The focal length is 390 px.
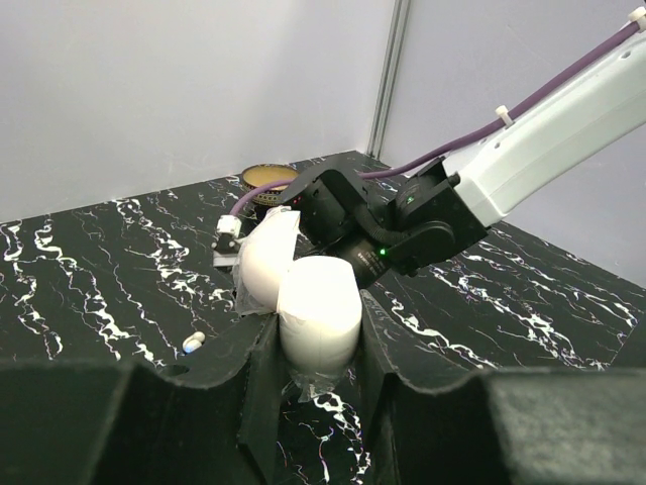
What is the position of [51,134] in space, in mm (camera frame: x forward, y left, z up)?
(580, 406, 166)

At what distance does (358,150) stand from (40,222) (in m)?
0.738

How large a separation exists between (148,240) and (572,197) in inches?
29.93

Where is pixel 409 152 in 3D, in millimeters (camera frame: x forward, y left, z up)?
(1002, -216, 240)

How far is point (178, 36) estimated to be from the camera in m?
0.629

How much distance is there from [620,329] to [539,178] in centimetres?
39.8

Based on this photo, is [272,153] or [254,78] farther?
[272,153]

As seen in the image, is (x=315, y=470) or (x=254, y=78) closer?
(x=315, y=470)

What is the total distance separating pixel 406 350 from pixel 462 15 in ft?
3.005

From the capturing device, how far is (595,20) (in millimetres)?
652

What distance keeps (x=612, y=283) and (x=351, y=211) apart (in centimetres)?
56.0

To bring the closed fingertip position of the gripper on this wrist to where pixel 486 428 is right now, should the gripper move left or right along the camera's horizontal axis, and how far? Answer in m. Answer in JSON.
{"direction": "right", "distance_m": 0.019}

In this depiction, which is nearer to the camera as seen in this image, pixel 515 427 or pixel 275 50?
pixel 515 427

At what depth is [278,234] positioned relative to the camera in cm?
12.6

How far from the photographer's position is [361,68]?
926mm

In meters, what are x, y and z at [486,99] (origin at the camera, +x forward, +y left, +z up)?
(0.819, -0.339, 0.307)

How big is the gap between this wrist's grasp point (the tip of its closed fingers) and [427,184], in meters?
0.219

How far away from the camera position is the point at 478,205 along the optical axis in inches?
12.14

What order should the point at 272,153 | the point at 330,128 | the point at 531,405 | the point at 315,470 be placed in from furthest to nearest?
the point at 330,128, the point at 272,153, the point at 315,470, the point at 531,405

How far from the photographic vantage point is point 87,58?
56.3cm

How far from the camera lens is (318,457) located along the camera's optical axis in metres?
0.353

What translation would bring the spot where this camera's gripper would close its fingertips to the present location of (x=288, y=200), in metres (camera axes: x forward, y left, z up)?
(0.180, 0.028, 0.057)

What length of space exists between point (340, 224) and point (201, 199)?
18.01 inches

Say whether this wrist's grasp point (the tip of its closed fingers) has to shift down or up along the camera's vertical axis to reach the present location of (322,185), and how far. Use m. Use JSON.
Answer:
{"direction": "up", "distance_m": 0.070}

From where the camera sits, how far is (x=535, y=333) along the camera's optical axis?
524 millimetres

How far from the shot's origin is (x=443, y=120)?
0.905 metres

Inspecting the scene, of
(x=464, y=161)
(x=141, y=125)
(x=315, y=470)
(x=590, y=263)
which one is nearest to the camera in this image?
(x=464, y=161)
